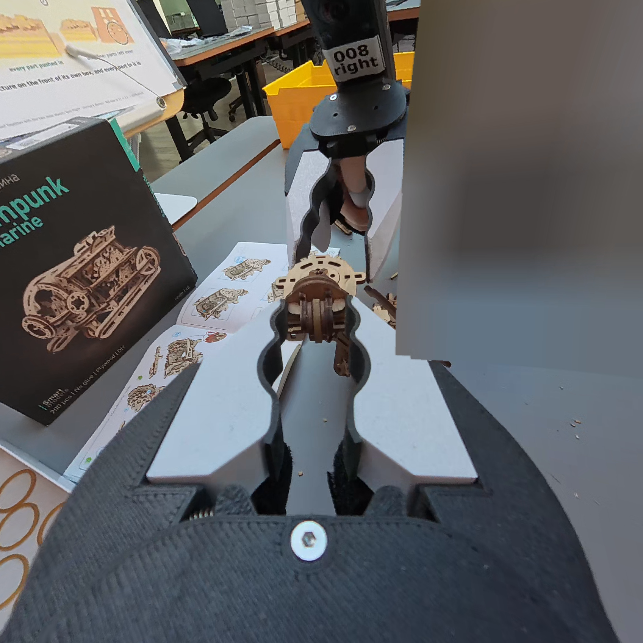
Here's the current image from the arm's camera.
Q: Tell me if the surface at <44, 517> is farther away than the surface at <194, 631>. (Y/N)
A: Y
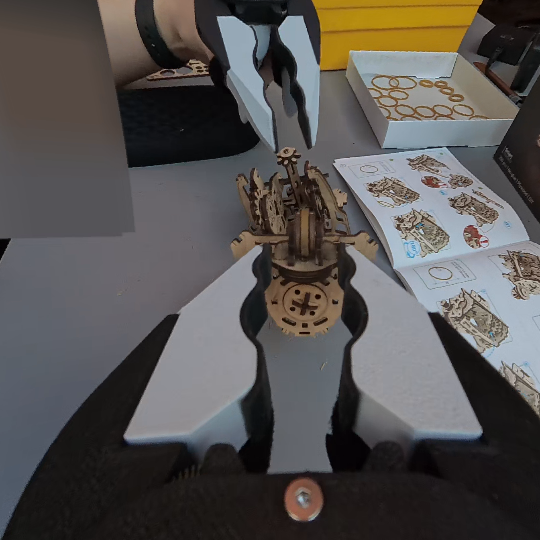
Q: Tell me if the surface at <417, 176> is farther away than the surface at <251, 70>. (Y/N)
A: Y
